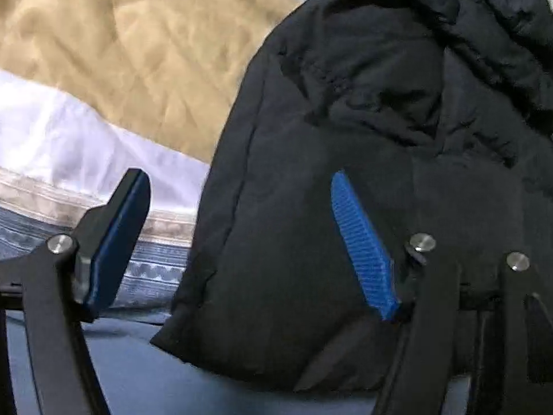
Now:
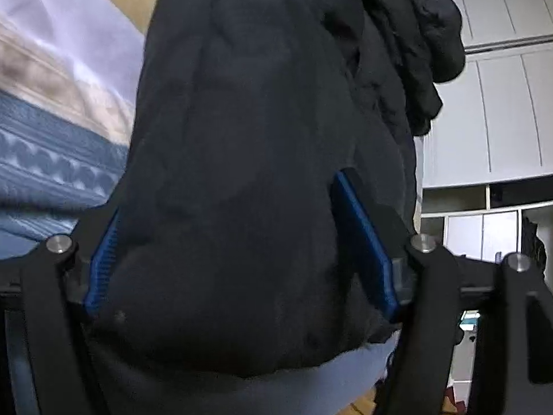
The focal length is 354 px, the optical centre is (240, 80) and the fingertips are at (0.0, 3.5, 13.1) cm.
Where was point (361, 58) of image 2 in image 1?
[444, 104]
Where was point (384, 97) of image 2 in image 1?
[478, 130]
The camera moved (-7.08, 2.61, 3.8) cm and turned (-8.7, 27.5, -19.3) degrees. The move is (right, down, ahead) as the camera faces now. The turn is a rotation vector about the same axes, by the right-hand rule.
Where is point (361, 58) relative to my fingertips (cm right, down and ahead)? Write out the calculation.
In image 1: (444, 104)
Lens distortion: too large to triangulate
Estimated depth: about 25.7 cm
Right of the camera: about 9.1 cm
Down from the camera: about -1.7 cm
From the fingertips = (right, down, depth) - fingertips = (9.1, -1.7, 25.7) - (0.0, 3.5, 13.1) = (9.1, -5.2, 12.6) cm
Between the fingers? no
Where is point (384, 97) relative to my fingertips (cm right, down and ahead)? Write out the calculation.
In image 1: (478, 130)
Lens distortion: too large to triangulate
Estimated depth: about 27.5 cm
Right of the camera: about 11.8 cm
Down from the camera: about 1.4 cm
From the fingertips = (right, down, depth) - fingertips = (11.8, 1.4, 27.5) - (0.0, 3.5, 13.1) = (11.8, -2.1, 14.4) cm
Between the fingers? no
